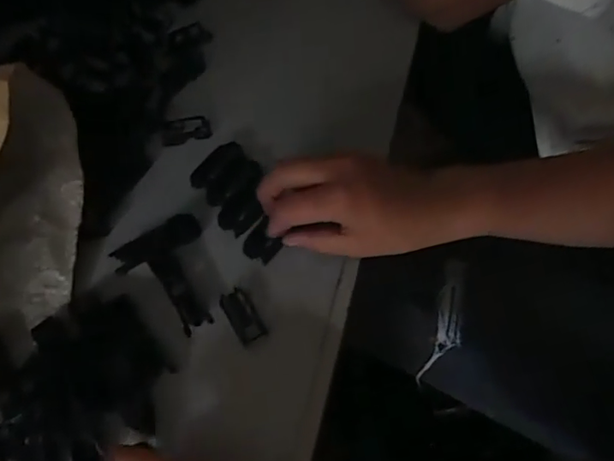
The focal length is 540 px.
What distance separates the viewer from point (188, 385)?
34.4cm

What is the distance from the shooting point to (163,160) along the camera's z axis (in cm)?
44.6

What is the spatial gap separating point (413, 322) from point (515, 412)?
0.373 feet

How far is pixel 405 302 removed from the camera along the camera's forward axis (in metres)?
0.482

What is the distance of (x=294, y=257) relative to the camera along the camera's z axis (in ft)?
1.267

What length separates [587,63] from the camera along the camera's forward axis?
0.486 m

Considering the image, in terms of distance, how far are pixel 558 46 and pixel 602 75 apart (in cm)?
5.0

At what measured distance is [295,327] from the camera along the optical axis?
1.191ft

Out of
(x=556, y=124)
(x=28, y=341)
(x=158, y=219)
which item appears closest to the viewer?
(x=28, y=341)

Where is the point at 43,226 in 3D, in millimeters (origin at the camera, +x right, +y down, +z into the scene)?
(-189, -3, 386)

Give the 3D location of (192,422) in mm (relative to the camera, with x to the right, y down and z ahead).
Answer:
(-70, 117, 328)

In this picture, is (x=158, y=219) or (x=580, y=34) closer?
(x=158, y=219)

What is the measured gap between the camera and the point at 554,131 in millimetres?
559

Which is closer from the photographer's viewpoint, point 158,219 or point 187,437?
point 187,437

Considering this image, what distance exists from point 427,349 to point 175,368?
0.780ft

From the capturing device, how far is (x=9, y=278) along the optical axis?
386mm

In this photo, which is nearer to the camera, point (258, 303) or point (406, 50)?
point (258, 303)

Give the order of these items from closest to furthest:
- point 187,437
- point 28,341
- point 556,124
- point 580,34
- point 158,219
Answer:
1. point 187,437
2. point 28,341
3. point 158,219
4. point 580,34
5. point 556,124

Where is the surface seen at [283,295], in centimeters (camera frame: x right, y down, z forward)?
(-1.6, 4.5, 37.6)

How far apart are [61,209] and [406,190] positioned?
246mm

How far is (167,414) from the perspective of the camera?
0.332m

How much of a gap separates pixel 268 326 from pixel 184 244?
0.308ft
